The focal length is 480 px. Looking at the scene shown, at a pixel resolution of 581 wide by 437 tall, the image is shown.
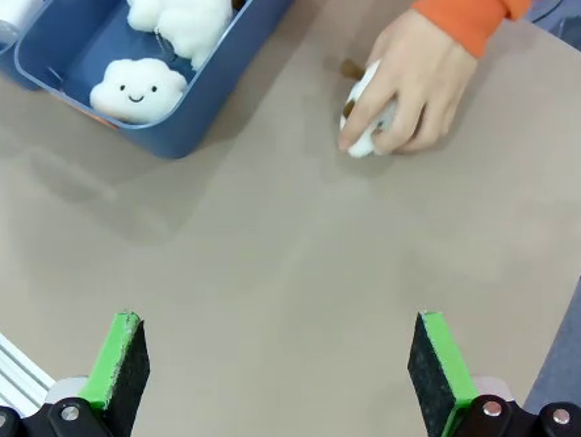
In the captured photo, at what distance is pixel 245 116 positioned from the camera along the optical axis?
0.466 meters

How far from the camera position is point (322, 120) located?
461 millimetres

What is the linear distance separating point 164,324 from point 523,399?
0.344 m

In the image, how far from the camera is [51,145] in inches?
18.50

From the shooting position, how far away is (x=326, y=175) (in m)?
0.448

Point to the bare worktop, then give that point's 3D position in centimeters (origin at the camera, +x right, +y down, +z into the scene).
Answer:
[272, 263], at (-1.6, 4.1, 43.1)

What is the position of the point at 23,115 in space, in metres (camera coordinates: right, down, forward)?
(-0.307, -0.118, 0.481)

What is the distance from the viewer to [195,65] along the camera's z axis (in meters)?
0.448

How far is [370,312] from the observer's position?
0.417 m

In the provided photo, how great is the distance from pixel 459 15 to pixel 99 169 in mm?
374

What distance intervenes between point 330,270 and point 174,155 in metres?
0.180

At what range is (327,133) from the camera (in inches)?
18.03

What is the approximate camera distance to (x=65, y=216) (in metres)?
0.450

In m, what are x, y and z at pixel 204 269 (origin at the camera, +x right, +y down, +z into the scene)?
(-0.079, 0.047, 0.432)

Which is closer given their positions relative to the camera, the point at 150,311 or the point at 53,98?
the point at 150,311

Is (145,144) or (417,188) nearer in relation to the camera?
(145,144)

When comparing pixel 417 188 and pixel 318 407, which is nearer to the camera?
pixel 318 407

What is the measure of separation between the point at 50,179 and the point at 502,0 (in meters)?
0.474
